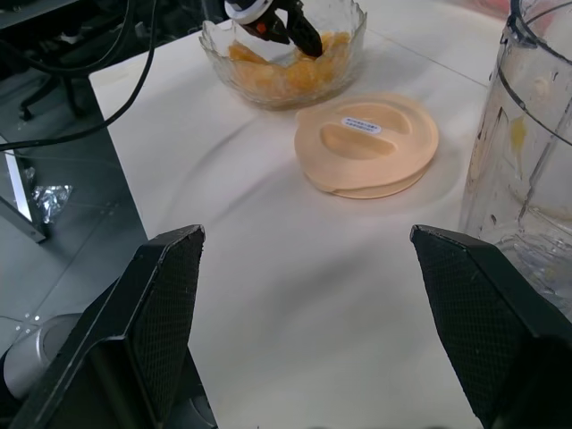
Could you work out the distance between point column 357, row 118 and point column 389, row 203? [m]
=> That's roughly 0.090 m.
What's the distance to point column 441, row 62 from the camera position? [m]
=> The camera is 0.415 m from point column 441, row 62.
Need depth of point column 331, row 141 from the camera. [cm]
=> Depth: 32.2 cm.
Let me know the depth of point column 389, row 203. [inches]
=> Looks like 11.4 in.
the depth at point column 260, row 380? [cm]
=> Roughly 21.8 cm.
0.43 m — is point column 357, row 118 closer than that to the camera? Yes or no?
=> yes
